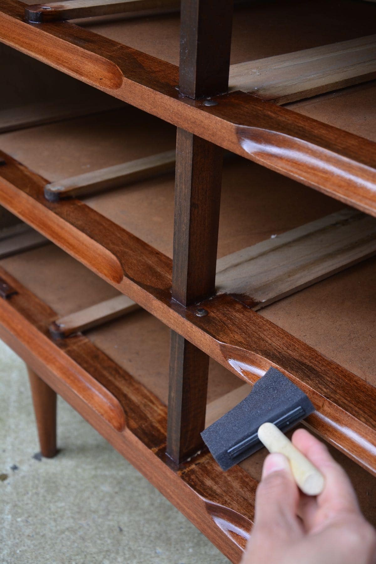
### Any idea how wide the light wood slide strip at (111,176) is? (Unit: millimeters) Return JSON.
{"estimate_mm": 18}

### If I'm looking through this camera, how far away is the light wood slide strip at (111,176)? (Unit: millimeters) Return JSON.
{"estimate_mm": 795}

